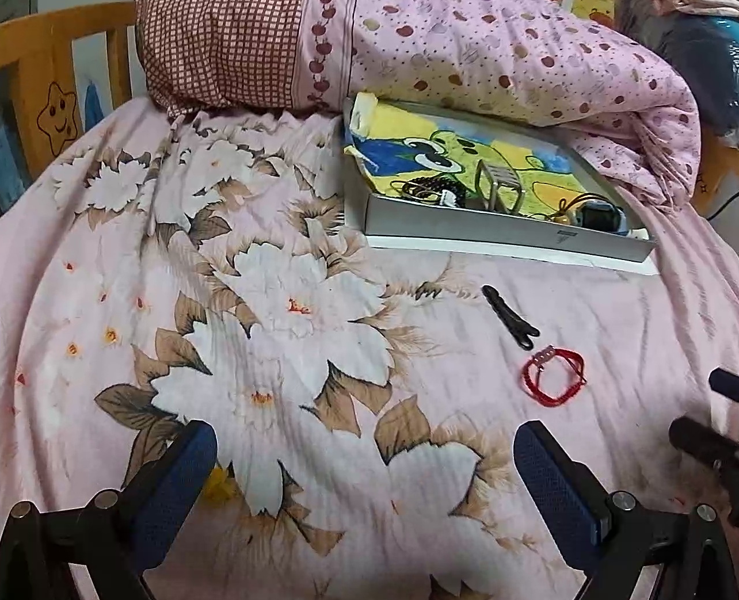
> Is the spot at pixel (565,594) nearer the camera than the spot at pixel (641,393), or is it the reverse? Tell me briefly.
The spot at pixel (565,594), it seems.
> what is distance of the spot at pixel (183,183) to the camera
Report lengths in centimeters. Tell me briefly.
Depth: 26.9 centimetres.
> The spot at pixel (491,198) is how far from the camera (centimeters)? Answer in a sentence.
That's 26.2 centimetres.
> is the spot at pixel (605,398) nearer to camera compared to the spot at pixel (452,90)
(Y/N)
Y
